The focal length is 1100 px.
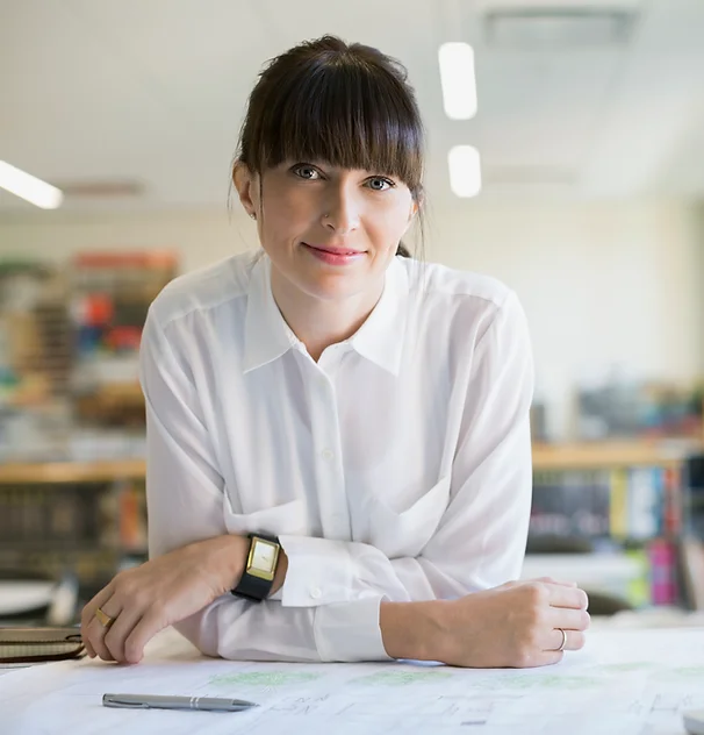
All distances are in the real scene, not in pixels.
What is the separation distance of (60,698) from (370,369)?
0.55 m

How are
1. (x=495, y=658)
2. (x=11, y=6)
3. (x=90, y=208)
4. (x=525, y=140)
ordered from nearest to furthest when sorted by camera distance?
(x=495, y=658), (x=11, y=6), (x=525, y=140), (x=90, y=208)

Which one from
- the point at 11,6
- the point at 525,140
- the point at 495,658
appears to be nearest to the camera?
the point at 495,658

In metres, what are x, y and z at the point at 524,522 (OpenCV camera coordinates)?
(0.21, 0.19, 1.35)

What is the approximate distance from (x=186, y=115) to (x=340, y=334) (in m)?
3.97

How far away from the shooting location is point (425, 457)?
135 cm

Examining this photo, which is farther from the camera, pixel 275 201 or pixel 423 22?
pixel 423 22

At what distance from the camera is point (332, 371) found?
4.42 ft

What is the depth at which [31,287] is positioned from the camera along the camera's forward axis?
777 cm

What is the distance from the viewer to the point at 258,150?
1.25 meters

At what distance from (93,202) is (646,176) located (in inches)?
139

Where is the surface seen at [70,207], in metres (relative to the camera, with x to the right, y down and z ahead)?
(-1.90, -1.07, 7.41)

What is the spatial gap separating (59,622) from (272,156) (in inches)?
88.0

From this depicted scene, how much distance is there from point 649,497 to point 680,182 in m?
2.85

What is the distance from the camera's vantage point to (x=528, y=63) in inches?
174

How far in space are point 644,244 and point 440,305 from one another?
654 centimetres

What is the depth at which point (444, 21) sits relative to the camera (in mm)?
3982

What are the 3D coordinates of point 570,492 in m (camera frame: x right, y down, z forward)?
(0.98, 0.56, 4.95)

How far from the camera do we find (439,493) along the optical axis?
132cm

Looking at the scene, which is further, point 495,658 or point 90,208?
point 90,208

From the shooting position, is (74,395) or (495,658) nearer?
(495,658)

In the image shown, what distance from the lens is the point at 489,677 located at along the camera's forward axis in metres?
1.09

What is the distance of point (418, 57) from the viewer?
4.34m
